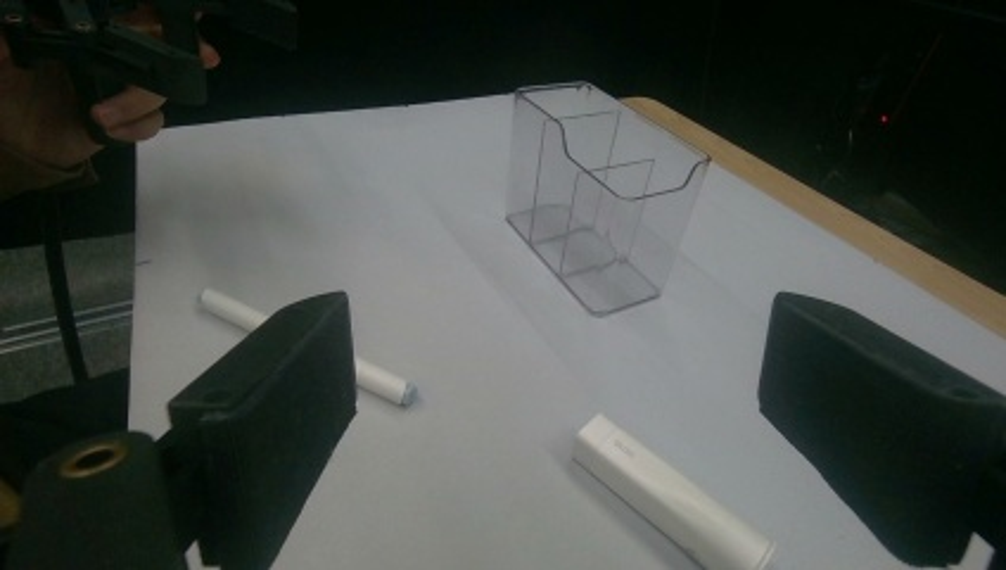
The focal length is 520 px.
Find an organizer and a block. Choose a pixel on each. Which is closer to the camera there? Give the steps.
Organizer: at (599, 198), depth ≈ 28.8 cm
Block: at (670, 492), depth ≈ 21.6 cm
Comparison: 21.6 < 28.8
Closer: block
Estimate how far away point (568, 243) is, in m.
0.329
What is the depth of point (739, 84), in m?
1.538
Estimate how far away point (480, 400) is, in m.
0.271
